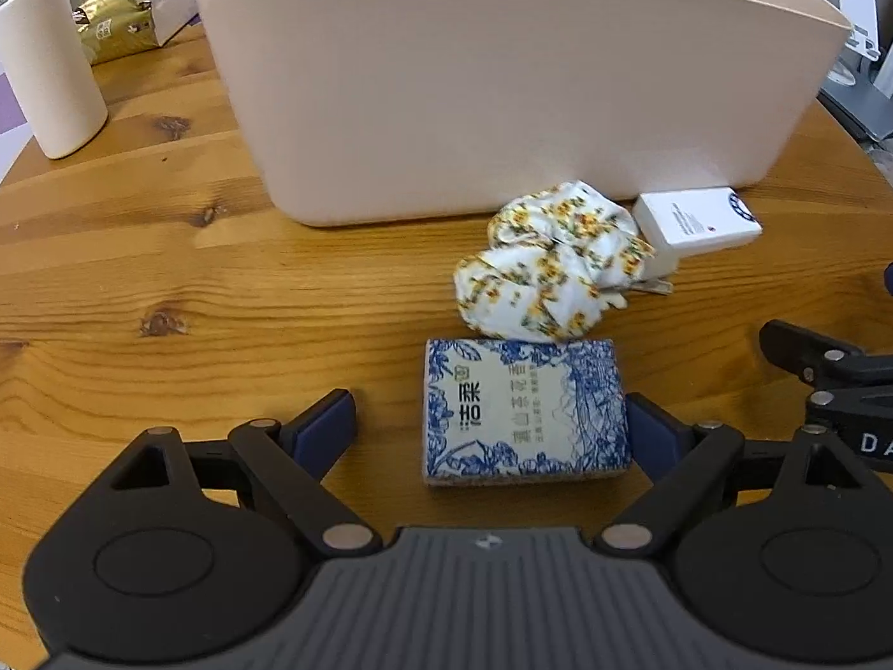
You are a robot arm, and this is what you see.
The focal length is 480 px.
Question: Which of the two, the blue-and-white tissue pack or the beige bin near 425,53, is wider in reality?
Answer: The beige bin.

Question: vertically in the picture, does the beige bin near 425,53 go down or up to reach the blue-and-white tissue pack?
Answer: Down.

